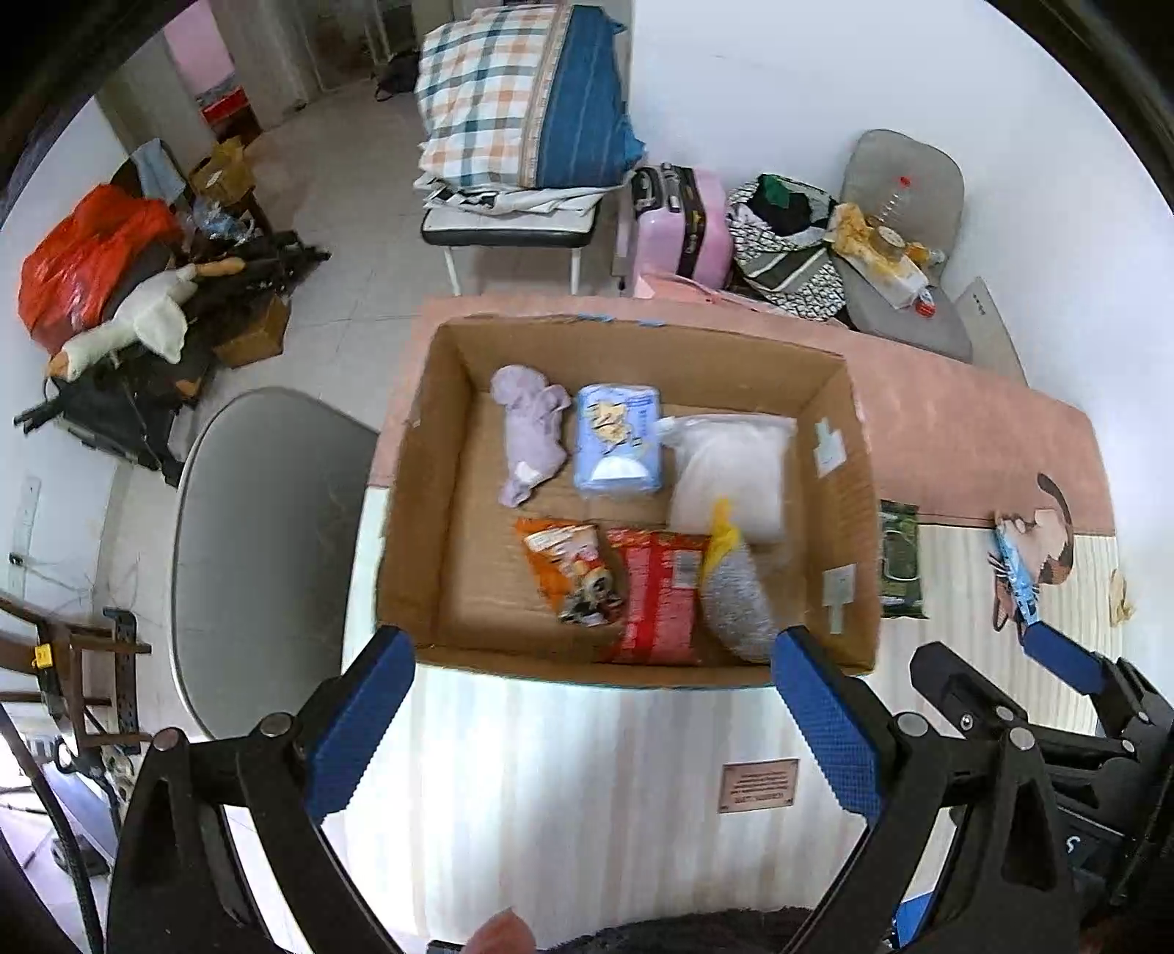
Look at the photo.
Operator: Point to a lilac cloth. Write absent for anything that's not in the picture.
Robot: (530, 434)
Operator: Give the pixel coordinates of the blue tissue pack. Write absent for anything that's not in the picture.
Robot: (618, 445)
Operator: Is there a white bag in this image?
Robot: yes
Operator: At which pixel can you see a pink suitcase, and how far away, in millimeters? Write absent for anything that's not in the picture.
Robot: (679, 228), 849 mm
